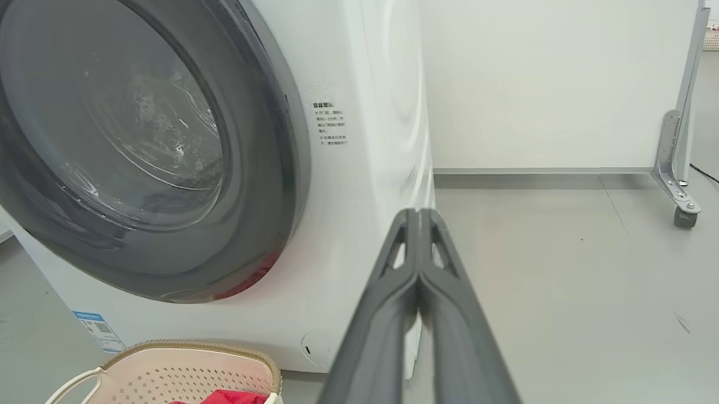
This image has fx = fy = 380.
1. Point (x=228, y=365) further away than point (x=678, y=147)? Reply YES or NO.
NO.
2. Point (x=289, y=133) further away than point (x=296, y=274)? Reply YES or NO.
NO.
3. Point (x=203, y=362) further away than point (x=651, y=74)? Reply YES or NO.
NO.
